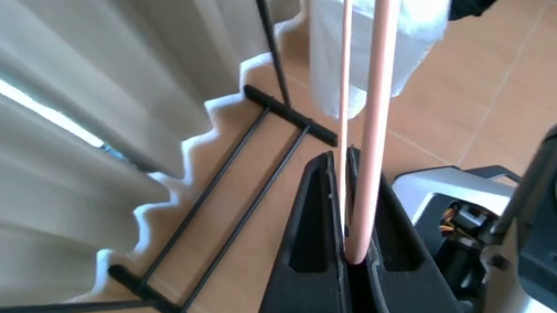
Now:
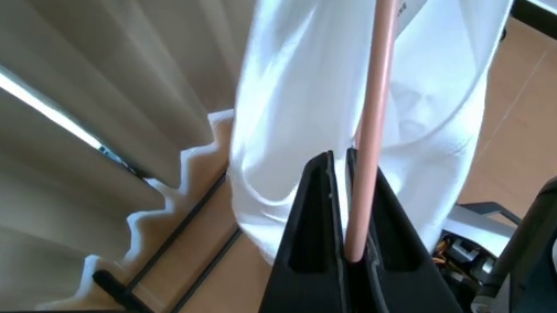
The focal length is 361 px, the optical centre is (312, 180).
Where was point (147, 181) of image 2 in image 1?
[150, 175]
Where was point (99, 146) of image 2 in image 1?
[100, 143]
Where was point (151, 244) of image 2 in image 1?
[160, 235]
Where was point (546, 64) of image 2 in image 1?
[543, 22]
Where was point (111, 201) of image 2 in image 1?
[118, 195]
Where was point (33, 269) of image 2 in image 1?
[49, 267]
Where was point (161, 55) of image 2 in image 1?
[152, 43]
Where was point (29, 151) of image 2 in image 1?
[31, 149]
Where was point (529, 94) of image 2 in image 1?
[528, 54]
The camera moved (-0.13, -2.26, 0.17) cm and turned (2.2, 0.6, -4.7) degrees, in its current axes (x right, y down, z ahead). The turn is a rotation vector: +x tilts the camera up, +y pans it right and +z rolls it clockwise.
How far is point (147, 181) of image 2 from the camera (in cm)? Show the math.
In image 1: (150, 175)
Lens distortion: small
With the camera's turn undone = (150, 175) rotated by (-2.2, -0.6, 4.7) degrees = (146, 175)
Shift in y = 175 - 181 = -6 px, too small to triangulate
Estimated depth ≈ 114.9 cm
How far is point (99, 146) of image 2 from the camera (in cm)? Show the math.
In image 1: (100, 143)
Lens distortion: small
With the camera's turn undone = (100, 143) rotated by (-2.2, -0.6, 4.7) degrees = (99, 139)
Shift in y = 139 - 146 = -7 px, too small to triangulate
Estimated depth ≈ 86.4 cm
